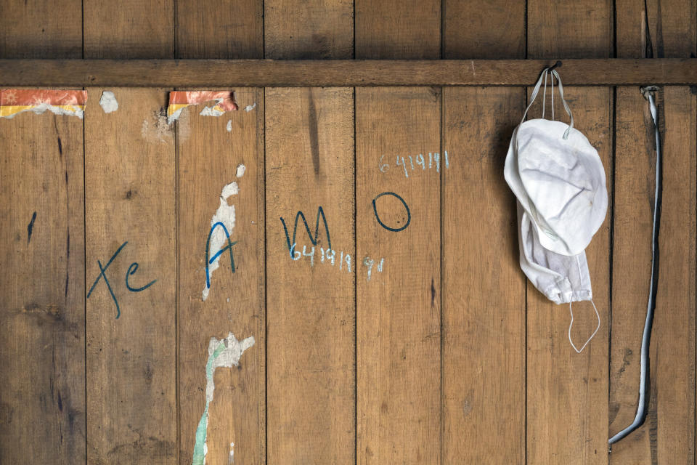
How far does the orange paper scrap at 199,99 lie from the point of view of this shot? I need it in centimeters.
72.4 centimeters, roughly.
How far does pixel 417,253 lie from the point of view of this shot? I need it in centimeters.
73.6 centimeters, roughly.
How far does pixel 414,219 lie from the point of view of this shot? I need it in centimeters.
73.5 centimeters, roughly.
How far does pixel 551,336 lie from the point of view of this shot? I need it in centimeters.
74.2 centimeters, roughly.
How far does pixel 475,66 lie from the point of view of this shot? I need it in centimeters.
72.0 centimeters, roughly.
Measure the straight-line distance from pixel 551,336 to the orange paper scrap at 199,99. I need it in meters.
Looks like 0.559 meters.
